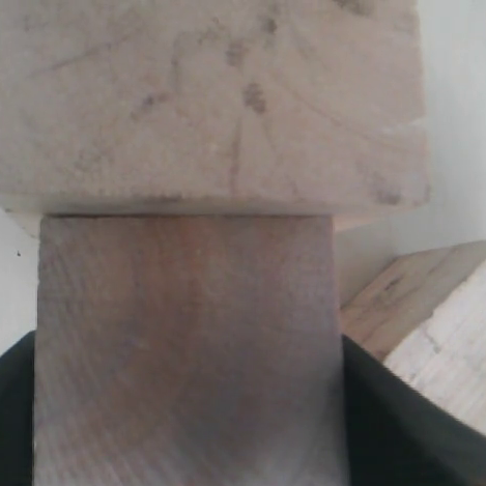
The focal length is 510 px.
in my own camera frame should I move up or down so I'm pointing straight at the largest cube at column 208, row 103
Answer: up
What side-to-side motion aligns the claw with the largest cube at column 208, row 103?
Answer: right 0.2 inches
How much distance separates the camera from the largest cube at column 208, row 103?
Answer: 3.7 inches
